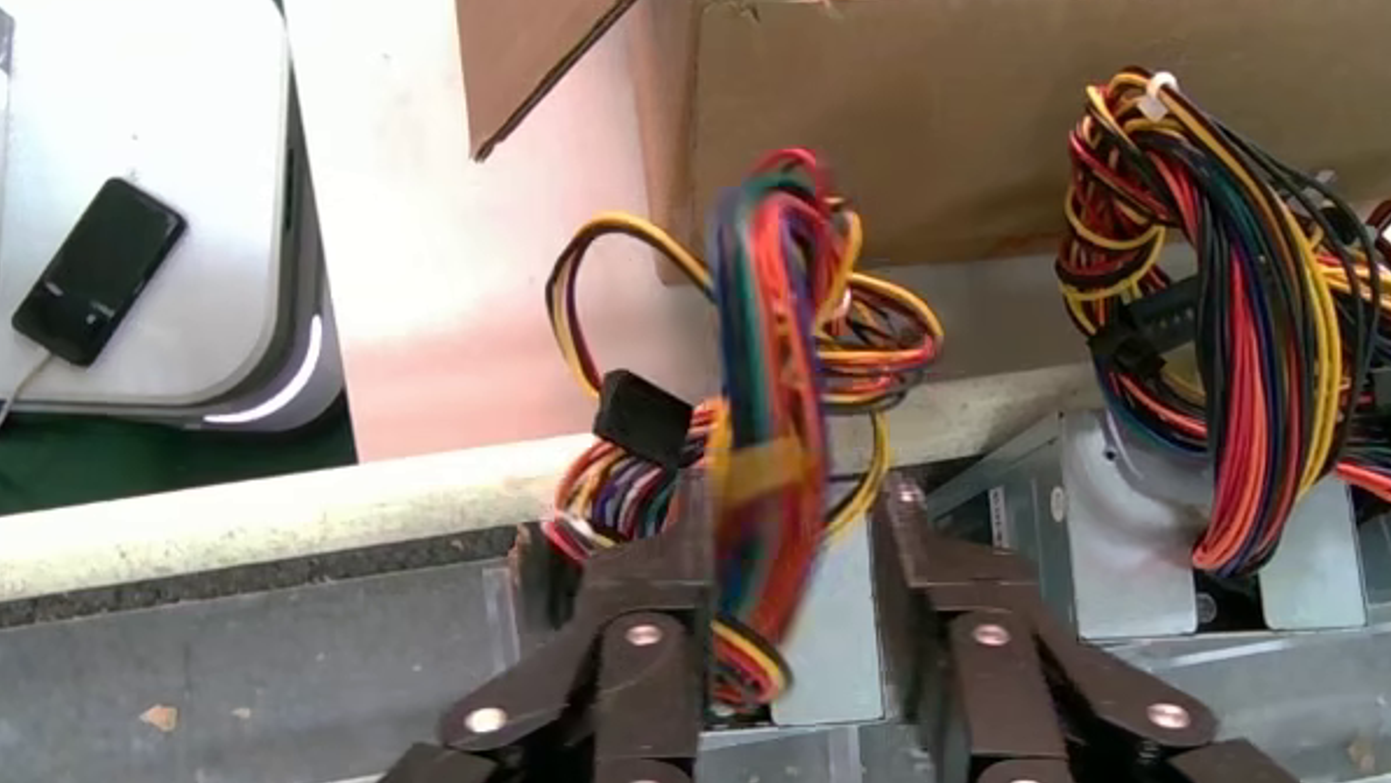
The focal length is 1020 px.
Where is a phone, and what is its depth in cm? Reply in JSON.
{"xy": [96, 269], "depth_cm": 90.7}
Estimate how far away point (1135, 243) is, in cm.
27.3
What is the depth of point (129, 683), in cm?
41.3
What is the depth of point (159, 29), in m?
0.921
